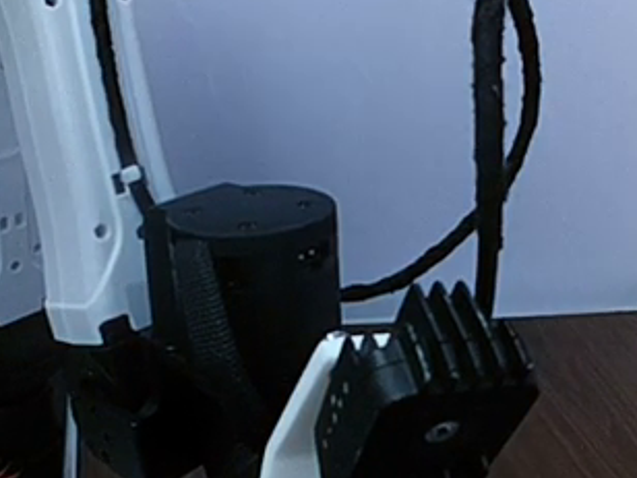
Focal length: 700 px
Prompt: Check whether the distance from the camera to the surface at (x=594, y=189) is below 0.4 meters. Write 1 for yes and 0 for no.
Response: 0

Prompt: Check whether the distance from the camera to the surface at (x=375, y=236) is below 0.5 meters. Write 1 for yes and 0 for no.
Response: 0

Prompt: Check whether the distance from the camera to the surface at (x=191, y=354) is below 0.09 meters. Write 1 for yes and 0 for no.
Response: 0

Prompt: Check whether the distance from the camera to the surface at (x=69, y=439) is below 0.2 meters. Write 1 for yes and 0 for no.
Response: 0

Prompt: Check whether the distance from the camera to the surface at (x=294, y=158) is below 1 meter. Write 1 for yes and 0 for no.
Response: 1

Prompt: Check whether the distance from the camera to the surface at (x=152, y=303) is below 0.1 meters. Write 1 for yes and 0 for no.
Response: 0

